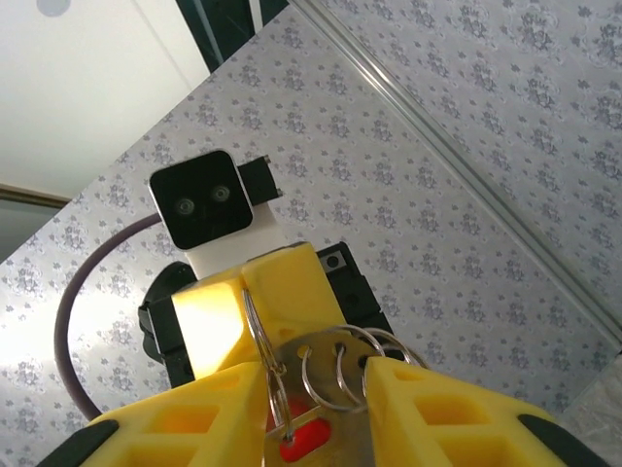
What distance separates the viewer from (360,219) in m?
0.753

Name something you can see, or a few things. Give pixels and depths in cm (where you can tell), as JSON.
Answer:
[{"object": "thin wire keyring", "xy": [255, 326]}, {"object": "key", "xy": [307, 443], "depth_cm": 10.1}, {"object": "flat metal plate", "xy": [331, 357], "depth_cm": 10.8}]

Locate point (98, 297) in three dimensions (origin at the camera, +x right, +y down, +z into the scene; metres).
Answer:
(-0.406, 0.120, 0.715)

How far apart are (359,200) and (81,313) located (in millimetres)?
574

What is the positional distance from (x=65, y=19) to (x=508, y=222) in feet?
6.700

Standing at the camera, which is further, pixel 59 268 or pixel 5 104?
pixel 5 104

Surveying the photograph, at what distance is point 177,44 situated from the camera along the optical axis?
240.6cm

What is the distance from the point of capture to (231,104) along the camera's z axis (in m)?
0.749

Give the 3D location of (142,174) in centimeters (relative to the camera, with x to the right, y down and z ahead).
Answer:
(-32.9, -11.5, 73.2)

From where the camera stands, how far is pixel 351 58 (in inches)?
29.67

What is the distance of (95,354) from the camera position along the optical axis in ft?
2.327

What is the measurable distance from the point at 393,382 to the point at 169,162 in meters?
0.742

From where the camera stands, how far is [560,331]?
0.761 meters

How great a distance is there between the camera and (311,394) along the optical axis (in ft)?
0.337

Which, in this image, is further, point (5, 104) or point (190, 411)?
point (5, 104)

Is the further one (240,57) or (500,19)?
(240,57)

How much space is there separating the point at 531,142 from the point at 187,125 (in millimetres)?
608

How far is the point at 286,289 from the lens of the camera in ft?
0.364
